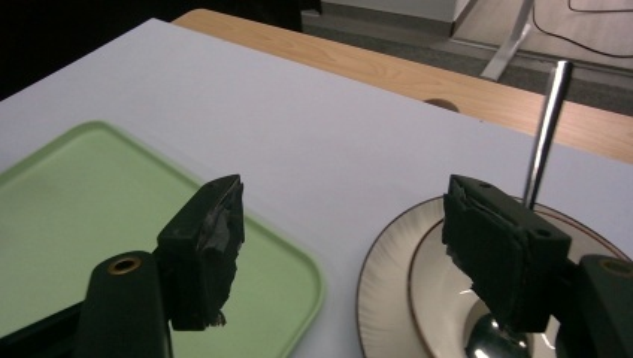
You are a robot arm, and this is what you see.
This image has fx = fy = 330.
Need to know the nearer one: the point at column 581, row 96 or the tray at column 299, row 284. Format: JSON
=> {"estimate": "tray at column 299, row 284"}
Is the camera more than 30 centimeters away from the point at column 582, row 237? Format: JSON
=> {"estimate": false}
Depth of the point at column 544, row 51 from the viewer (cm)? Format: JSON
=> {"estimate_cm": 147.7}
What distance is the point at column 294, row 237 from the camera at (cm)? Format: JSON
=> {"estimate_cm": 28.3}
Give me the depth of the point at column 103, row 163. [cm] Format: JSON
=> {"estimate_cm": 36.7}
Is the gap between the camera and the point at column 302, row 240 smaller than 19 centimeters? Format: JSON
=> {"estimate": false}
